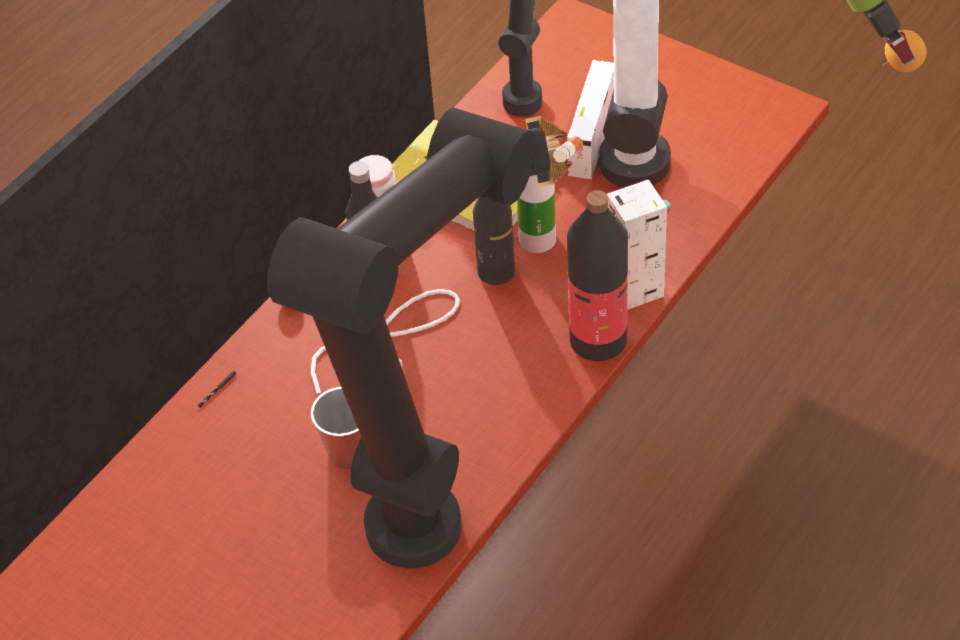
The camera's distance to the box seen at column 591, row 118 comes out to 3.07 m.
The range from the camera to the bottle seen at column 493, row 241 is 2.89 m.
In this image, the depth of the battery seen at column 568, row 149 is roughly 2.76 m.
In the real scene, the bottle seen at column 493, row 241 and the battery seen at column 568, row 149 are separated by 0.22 m, point to point.
